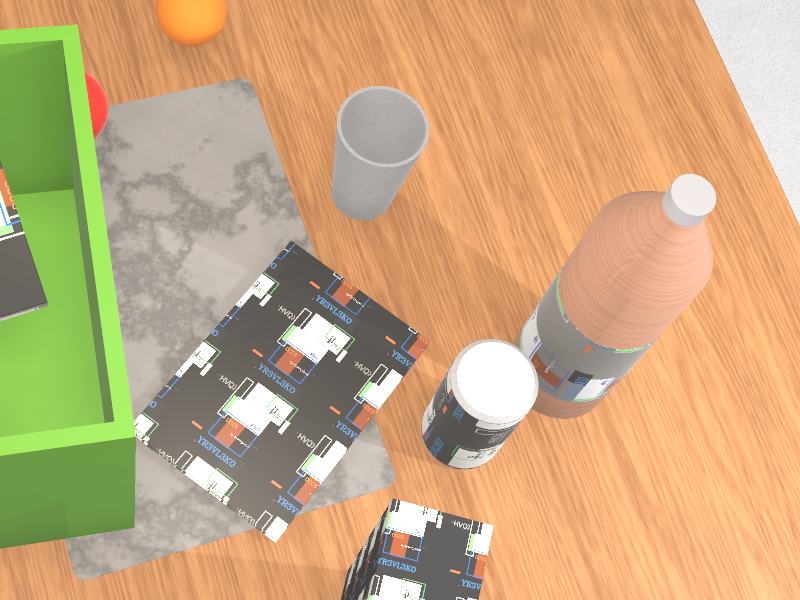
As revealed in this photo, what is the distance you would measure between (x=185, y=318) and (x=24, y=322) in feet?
0.41

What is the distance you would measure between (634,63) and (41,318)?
58.9cm

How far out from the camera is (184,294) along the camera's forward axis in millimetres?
1139

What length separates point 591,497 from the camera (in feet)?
3.71

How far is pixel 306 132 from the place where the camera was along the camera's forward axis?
4.004 ft

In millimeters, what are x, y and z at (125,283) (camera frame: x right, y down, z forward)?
(-221, -13, 1134)

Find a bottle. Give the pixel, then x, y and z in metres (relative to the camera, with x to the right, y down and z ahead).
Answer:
(618, 293), at (0.147, -0.004, 0.945)

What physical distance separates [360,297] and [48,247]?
0.835 feet

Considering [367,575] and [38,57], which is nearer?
[367,575]

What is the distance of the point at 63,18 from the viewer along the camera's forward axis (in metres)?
1.22

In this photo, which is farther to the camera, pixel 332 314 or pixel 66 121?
pixel 332 314

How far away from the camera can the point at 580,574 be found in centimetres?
110.4

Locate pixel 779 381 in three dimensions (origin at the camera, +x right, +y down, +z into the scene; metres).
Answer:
(0.324, 0.070, 1.204)

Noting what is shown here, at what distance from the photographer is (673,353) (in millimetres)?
1197

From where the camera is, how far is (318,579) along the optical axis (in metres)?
1.07

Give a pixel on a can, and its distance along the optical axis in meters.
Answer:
(479, 403), 1.014 meters

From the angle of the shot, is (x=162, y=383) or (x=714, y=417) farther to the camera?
(x=714, y=417)

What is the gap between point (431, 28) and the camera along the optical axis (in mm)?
1287

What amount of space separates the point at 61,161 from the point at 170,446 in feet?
0.79
